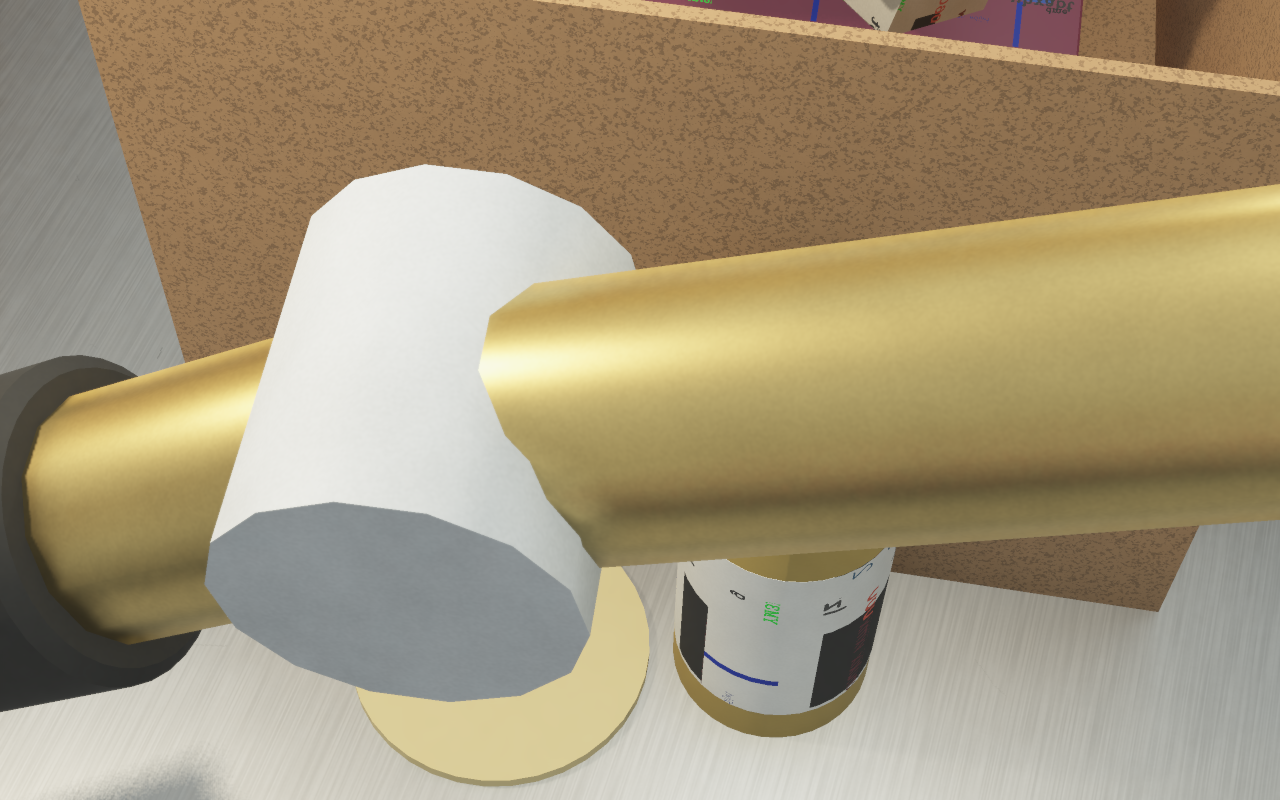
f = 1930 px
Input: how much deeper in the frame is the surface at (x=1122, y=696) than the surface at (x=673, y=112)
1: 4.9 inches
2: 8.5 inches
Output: 1
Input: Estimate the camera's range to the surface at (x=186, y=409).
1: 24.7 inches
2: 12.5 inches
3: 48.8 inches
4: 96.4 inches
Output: 2
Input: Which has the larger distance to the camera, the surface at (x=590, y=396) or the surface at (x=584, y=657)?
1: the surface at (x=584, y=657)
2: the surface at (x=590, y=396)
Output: 1
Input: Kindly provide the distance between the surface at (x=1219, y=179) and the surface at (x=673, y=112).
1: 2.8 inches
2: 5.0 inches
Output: 2
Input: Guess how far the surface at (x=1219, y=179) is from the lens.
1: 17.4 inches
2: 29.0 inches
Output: 1
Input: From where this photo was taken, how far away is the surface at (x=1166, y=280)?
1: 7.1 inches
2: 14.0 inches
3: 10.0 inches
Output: 3
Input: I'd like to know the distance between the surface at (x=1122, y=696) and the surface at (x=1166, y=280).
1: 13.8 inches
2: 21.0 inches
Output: 1
